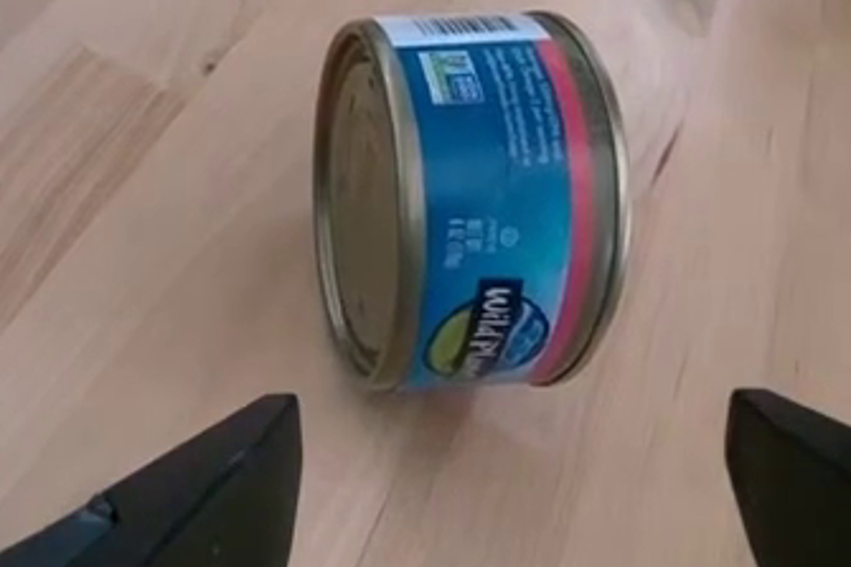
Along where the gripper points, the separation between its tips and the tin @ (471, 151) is 4.7cm.
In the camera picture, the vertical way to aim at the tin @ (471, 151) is up.
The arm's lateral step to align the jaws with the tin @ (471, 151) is 0.2cm to the left.
